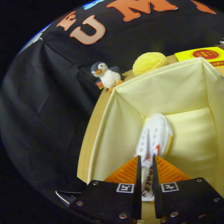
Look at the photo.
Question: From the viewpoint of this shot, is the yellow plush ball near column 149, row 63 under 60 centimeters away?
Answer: Yes.

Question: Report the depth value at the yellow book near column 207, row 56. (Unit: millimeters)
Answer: About 222 millimeters.

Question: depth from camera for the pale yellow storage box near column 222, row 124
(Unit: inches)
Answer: About 3.3 inches.

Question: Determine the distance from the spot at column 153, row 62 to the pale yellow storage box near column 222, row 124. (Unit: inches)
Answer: About 14.6 inches.

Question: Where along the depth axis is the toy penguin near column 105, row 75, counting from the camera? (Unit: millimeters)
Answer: About 567 millimeters.

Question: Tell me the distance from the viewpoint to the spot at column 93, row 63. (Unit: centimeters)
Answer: About 87.1 centimeters.

